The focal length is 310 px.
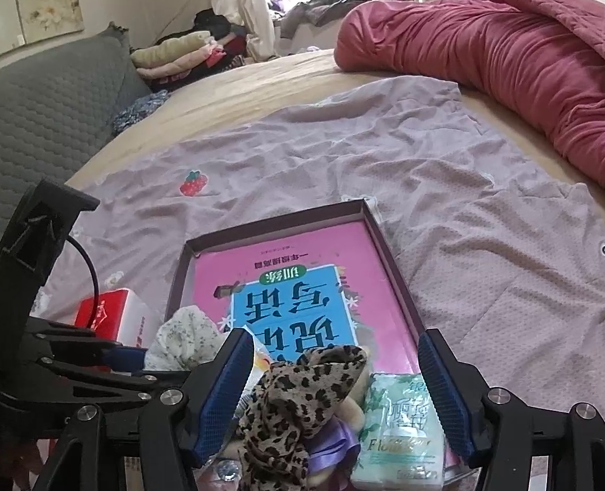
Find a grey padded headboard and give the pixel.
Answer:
(13, 133)

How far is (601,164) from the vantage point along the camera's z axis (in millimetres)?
274

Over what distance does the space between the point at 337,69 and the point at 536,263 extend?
106.8 cm

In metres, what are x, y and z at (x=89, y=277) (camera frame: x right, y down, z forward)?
(-0.345, 0.048, 0.418)

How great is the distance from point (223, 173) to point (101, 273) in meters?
0.276

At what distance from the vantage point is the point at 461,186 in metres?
0.365

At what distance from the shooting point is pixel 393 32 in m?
0.792

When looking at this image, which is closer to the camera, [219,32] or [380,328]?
[380,328]

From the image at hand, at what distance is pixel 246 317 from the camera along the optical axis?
30.3cm

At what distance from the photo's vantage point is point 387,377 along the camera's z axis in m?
0.178

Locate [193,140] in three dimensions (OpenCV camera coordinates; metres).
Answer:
(-0.256, -0.239, 0.667)

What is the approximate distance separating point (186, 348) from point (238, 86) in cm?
123.6

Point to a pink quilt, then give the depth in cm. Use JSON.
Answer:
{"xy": [547, 72], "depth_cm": 35.3}

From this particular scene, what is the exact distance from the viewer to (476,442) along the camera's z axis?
0.057m

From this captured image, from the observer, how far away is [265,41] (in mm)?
2129

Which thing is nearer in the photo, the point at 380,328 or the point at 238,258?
the point at 380,328

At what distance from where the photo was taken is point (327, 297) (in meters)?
0.301

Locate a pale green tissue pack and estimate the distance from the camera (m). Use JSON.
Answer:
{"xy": [400, 432], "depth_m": 0.148}

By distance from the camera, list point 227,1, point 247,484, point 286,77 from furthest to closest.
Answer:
point 227,1 → point 286,77 → point 247,484

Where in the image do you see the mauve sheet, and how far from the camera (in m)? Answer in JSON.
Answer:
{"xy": [496, 260], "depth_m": 0.271}

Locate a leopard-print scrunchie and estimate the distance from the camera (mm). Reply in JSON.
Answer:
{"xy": [293, 402], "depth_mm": 131}

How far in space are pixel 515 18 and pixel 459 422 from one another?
77.2 cm
